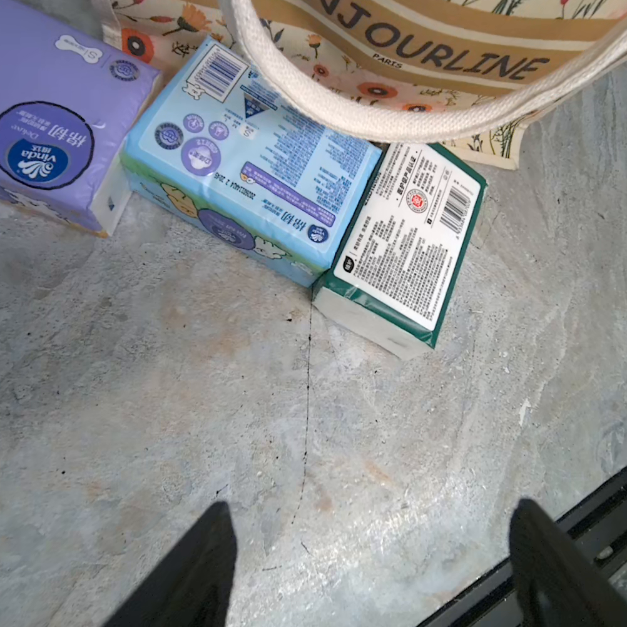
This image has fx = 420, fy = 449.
(1) Would the green-white pack @ (405, 241) come within reach after the fingertips travel 0.086 meters straight toward it?
Solution: no
(2) Please indicate whether the light blue pack @ (249, 177) is to the left or right of the robot's gripper in the image.
Solution: left
